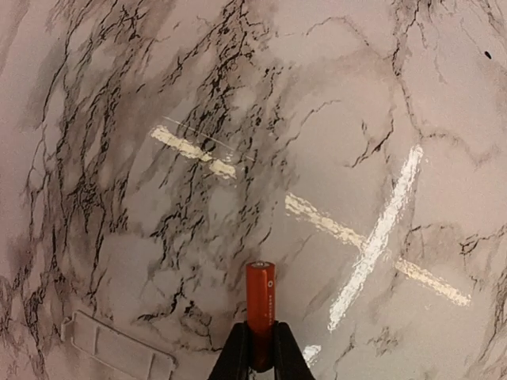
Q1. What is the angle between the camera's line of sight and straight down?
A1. Approximately 2°.

